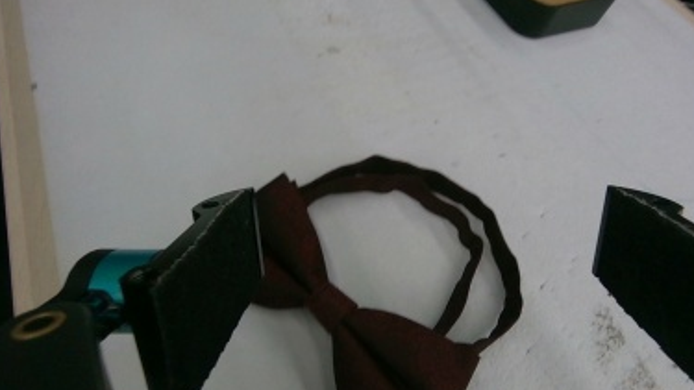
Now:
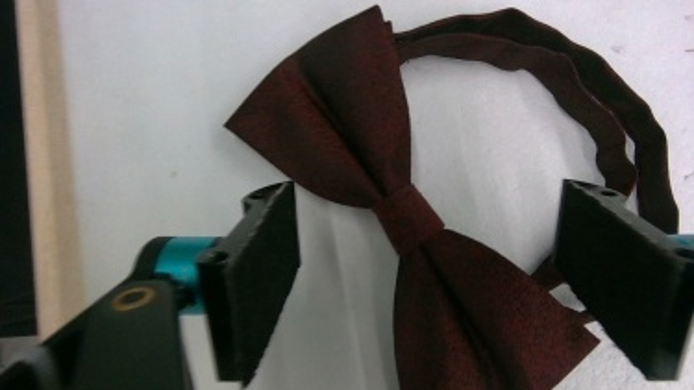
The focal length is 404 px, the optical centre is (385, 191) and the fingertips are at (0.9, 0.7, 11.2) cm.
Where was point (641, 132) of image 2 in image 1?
[480, 213]
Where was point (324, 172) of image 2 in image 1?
[267, 287]
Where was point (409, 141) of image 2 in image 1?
[323, 253]
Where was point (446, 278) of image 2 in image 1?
[368, 342]
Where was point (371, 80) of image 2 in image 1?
[288, 219]
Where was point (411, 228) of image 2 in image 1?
[332, 309]
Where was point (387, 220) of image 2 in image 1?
[315, 309]
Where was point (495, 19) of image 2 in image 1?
[365, 164]
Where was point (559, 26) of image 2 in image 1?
[412, 158]
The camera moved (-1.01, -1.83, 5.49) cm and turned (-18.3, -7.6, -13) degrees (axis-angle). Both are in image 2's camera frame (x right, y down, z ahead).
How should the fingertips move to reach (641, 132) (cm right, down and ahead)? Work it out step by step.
Same point in image 1: (480, 213)
Lens distortion: small
Without the rotation = (480, 213) rotated by (18.3, 7.6, 13) degrees = (549, 110)
Disparity in x = 549 − 641 = -92 px
Pixels from centre = 549 − 385 = 164 px
Depth = (focal length × move right − pixels from centre × move ahead) ÷ disparity = (404 × (-1.01) − 164 × 5.49) ÷ (-92) = (-408.04 − 900.36) ÷ (-92) = -1308.4 ÷ (-92) = 14.2 cm
Right of the camera = (x − centre x) × depth ÷ focal length = (641 − 385) × 14.2 ÷ 404 = 9.0 cm
Down from the camera = (y − centre y) × depth ÷ focal length = (132 − 191) × 14.2 ÷ 404 = -2.1 cm
From the fingertips = (right, down, depth) − fingertips = (9.0, -2.1, 14.2) − (0.9, 0.7, 11.2) = (8.1, -2.8, 3.0) cm
Between the fingers? no
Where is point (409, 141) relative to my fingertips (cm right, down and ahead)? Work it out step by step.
Same point in image 1: (323, 253)
Lens distortion: small
Without the rotation = (323, 253) rotated by (18.3, 7.6, 13) degrees = (379, 114)
Disparity in x = 379 − 409 = -30 px
Pixels from centre = 379 − 385 = -6 px
Depth = (focal length × move right − pixels from centre × move ahead) ÷ disparity = (404 × (-1.01) − (-6) × 5.49) ÷ (-30) = (-408.04 − (-32.94)) ÷ (-30) = -375.1 ÷ (-30) = 12.5 cm
Right of the camera = (x − centre x) × depth ÷ focal length = (409 − 385) × 12.5 ÷ 404 = 0.7 cm
Down from the camera = (y − centre y) × depth ÷ focal length = (141 − 191) × 12.5 ÷ 404 = -1.5 cm
From the fingertips = (right, down, depth) − fingertips = (0.7, -1.5, 12.5) − (0.9, 0.7, 11.2) = (-0.2, -2.2, 1.3) cm
Between the fingers? no
